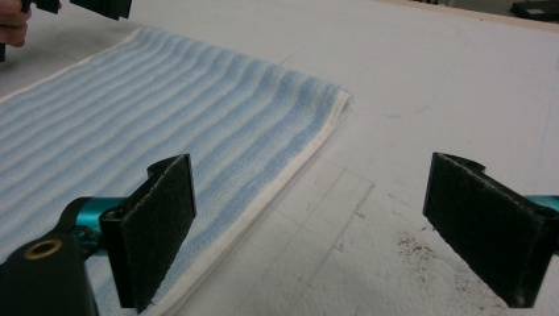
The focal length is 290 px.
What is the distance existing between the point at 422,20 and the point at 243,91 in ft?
0.719

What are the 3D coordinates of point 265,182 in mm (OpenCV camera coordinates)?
(-8, 15, 177)

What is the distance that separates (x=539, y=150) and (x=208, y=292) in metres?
0.211

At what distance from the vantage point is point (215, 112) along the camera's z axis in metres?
0.227

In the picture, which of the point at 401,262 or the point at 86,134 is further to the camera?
the point at 86,134

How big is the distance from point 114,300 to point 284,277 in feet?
0.261

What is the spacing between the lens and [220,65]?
0.896 ft

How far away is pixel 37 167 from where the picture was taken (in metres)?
0.200

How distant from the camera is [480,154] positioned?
17.8cm

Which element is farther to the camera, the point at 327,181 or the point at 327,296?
the point at 327,181

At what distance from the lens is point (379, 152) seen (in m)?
0.187

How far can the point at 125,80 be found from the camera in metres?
0.269

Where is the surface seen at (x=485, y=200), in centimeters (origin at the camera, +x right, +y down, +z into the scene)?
(5.3, 1.1, 7.2)

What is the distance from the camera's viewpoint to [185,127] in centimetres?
21.8

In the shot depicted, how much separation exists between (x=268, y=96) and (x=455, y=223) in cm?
17.8

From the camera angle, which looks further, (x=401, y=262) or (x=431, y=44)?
(x=431, y=44)

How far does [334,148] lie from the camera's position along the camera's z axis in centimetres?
19.2

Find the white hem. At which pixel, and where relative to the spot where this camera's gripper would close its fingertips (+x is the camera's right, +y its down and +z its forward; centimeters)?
(264, 204), offset (-1.7, 2.1, 5.4)
